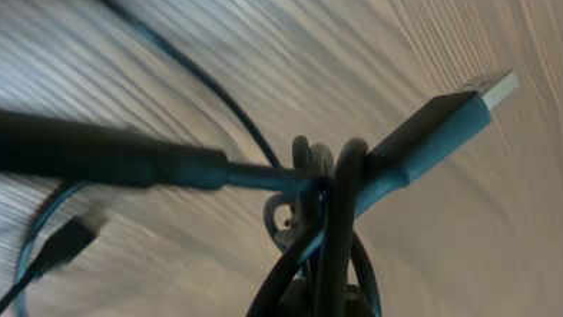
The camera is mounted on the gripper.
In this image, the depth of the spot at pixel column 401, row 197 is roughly 39 centimeters.
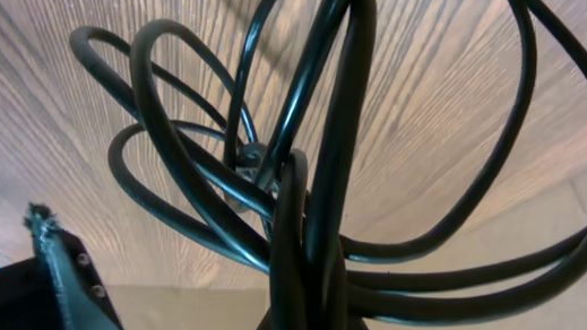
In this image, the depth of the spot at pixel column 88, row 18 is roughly 24 centimeters.
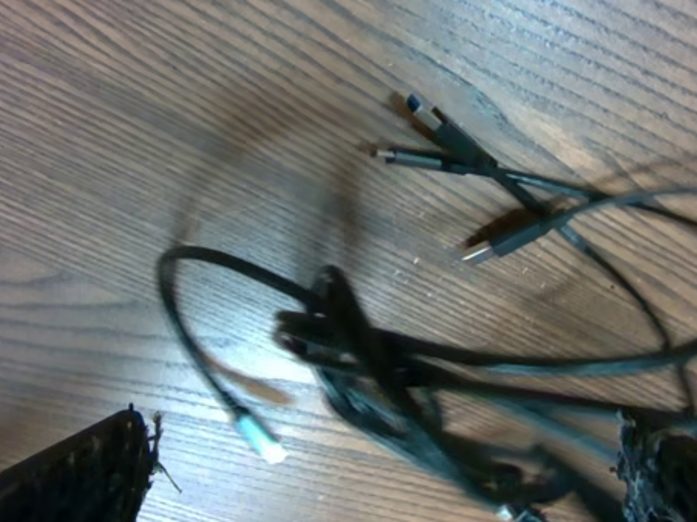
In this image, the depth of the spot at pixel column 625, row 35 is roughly 19 centimeters.
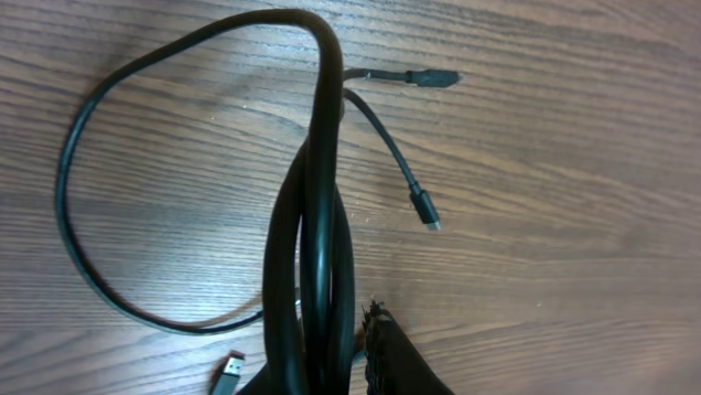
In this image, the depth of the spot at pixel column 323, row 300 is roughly 7 centimeters.
